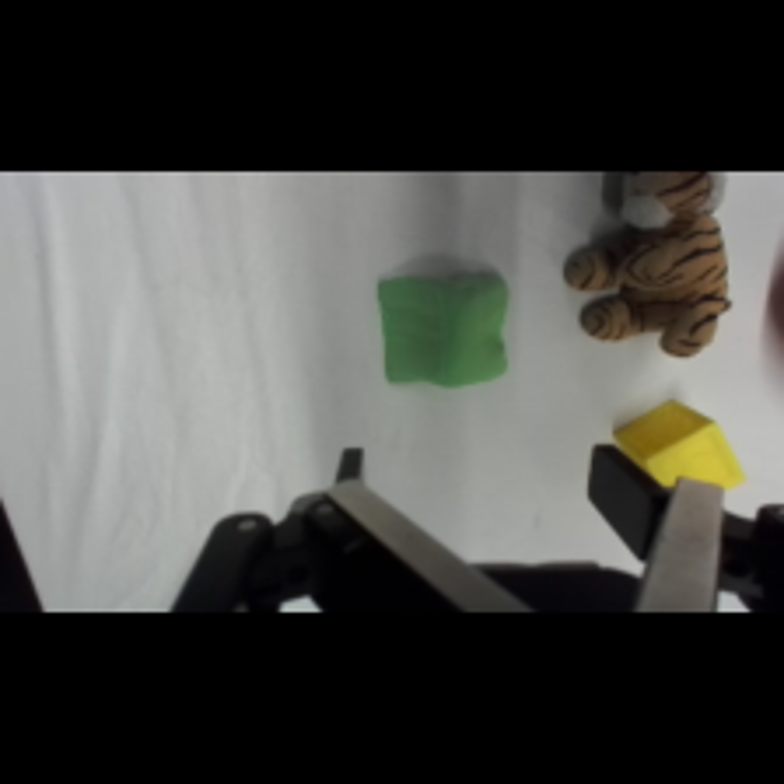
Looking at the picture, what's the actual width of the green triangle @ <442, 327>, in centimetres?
8.6 cm
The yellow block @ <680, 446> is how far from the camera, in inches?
12.0 in
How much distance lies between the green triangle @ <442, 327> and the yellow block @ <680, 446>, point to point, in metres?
0.192 m
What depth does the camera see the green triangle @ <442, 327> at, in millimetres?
293 mm
